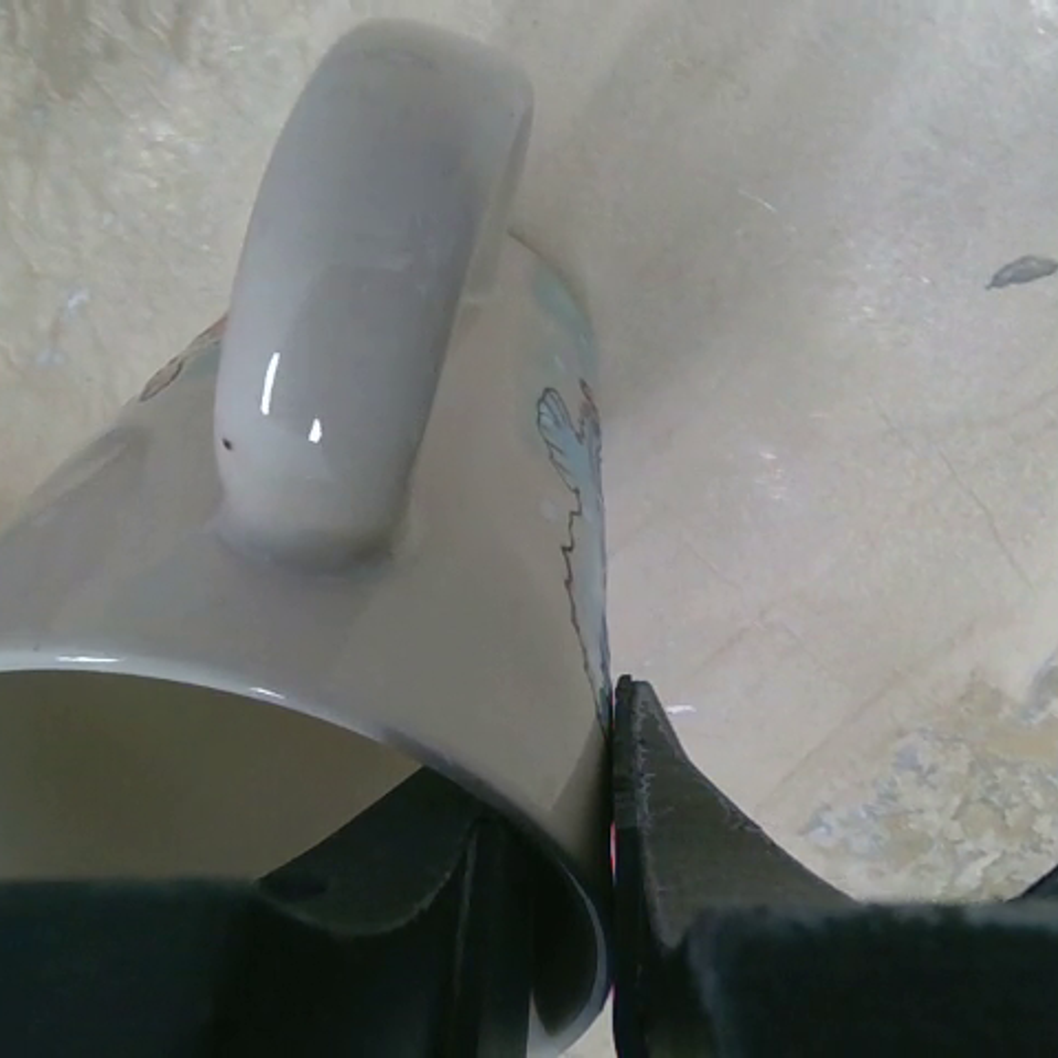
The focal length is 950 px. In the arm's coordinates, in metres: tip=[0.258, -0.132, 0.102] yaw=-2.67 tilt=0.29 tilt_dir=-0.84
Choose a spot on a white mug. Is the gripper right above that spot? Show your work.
White mug: pixel (234, 574)
Spot straight below the gripper: (623, 434)
Gap right in the picture: about -0.025 m
Gap up in the picture: about 0.052 m, after correcting for the viewing angle (in raw pixels, the point is below the landing spot)
Picture right, in the arm's axes = (cos(yaw), sin(yaw)) = (cos(-2.67), sin(-2.67)) = (-0.891, -0.454)
Picture up, in the arm's axes = (-sin(yaw), cos(yaw)) = (0.454, -0.891)
Move = gap right * picture right + gap up * picture up = -0.025 * (-0.891, -0.454) + 0.052 * (0.454, -0.891) = (0.046, -0.035) m
New position = tip + move = (0.258, -0.132) + (0.046, -0.035) = (0.304, -0.167) m
Distance to move = sqrt(0.046^2 + (-0.035)^2) = 0.058 m
Lined up (within 0.02 m)? 0.058 >= 0.02, so no
